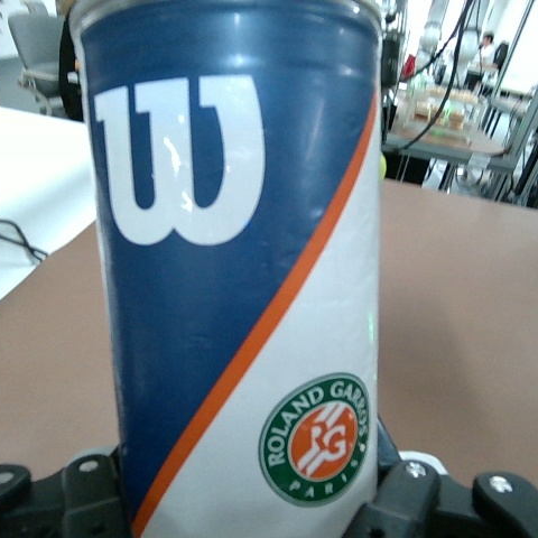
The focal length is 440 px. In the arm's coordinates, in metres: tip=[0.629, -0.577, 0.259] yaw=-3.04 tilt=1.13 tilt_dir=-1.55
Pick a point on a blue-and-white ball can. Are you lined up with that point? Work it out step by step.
Blue-and-white ball can: pixel (238, 258)
Where the gripper would land if lowered straight down: below the image
Error right in the image ≈ -0.014 m
Error up in the image ≈ -0.032 m (as if seen from straight overhead; perspective puts the point's pixel above the landing spot)
Image right, in the arm's axes = (cos(yaw), sin(yaw)) = (cos(-3.04), sin(-3.04)) = (-0.995, -0.101)
Image up, in the arm's axes = (-sin(yaw), cos(yaw)) = (0.101, -0.995)
Move = error right × image right + error up × image up = -0.014 × (-0.995, -0.101) + (-0.032) × (0.101, -0.995) = (0.011, 0.033) m
Goal = tip + move = (0.629, -0.577) + (0.011, 0.033) = (0.640, -0.544) m
Length of the move = √(0.011² + 0.033²) = 0.035 m
Lined up (within 0.02 m)? 0.035 ≥ 0.02, so no
